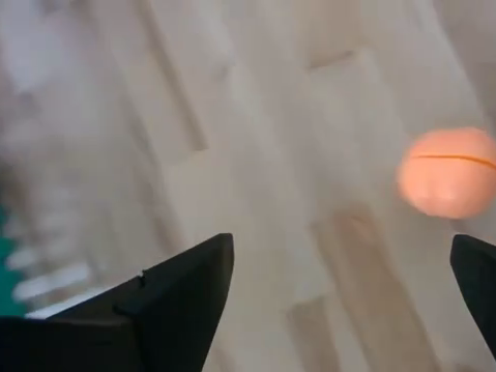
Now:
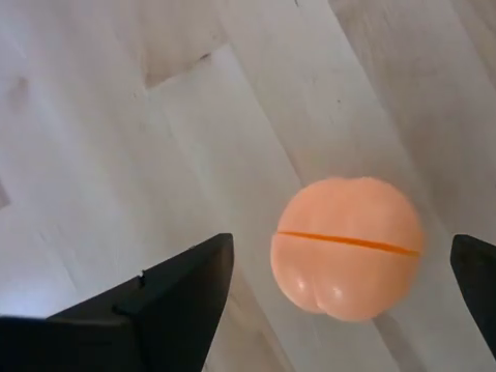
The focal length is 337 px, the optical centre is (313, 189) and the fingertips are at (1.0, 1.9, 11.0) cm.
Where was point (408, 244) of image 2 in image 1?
out of view
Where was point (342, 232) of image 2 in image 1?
[455, 154]
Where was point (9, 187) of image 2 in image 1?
[209, 136]
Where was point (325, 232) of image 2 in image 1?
[444, 155]
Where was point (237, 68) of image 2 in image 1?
[371, 62]
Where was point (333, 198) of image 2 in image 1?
[447, 138]
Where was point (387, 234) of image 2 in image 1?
[484, 155]
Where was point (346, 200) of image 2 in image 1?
[455, 138]
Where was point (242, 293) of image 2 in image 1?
[366, 216]
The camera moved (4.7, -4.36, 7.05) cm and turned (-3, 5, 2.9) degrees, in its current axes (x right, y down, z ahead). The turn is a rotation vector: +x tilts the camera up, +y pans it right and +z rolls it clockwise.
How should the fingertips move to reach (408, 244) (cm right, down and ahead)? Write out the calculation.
Match in image 1: out of view, so can't triangulate
Estimated depth ≈ 10.2 cm
Right of the camera = (x − centre x) × depth ÷ focal length = (408 − 313) × 10.2 ÷ 337 = 2.9 cm
Down from the camera = (y − centre y) × depth ÷ focal length = (244 − 189) × 10.2 ÷ 337 = 1.7 cm
From the fingertips = (right, down, depth) − fingertips = (2.9, 1.7, 10.2) − (1.0, 1.9, 11.0) = (1.9, -0.2, -0.8) cm
Between the fingers? yes
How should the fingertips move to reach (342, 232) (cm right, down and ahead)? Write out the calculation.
Match in image 1: (455, 154)
Lens distortion: small
Without the rotation = (455, 154) rotated by (3, -5, -2.9) degrees = (420, 131)
Shift in y = 131 − 232 = -101 px
Pixels from centre = 131 − 189 = -58 px
Depth = (focal length × move down − pixels from centre × move ahead) ÷ shift = (337 × (-4.36) − (-58) × 7.05) ÷ (-101) = (-1469.32 − (-408.9)) ÷ (-101) = -1060.42 ÷ (-101) = 10.5 cm
Right of the camera = (x − centre x) × depth ÷ focal length = (342 − 313) × 10.5 ÷ 337 = 0.9 cm
Down from the camera = (y − centre y) × depth ÷ focal length = (232 − 189) × 10.5 ÷ 337 = 1.3 cm
From the fingertips = (right, down, depth) − fingertips = (0.9, 1.3, 10.5) − (1.0, 1.9, 11.0) = (-0.1, -0.6, -0.5) cm
Between the fingers? yes
